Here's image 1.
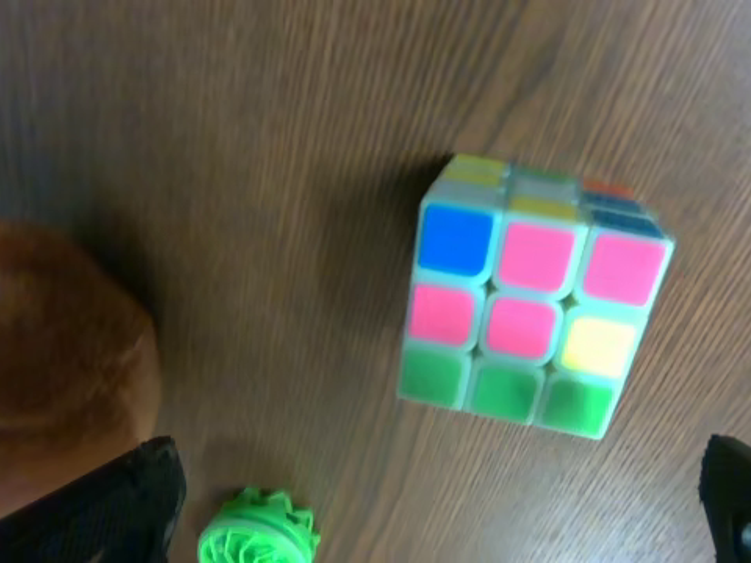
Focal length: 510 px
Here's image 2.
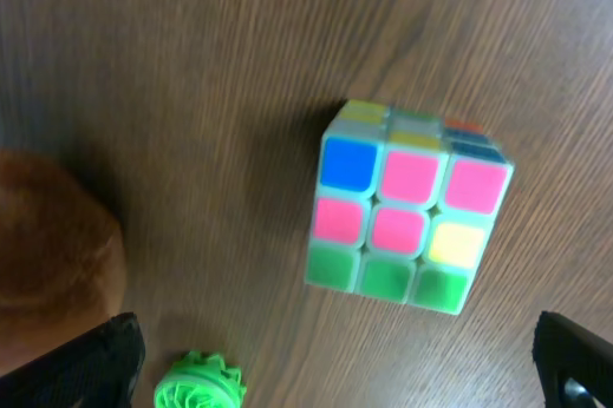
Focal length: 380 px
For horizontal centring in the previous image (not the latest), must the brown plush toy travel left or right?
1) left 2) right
2)
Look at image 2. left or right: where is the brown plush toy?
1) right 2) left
2)
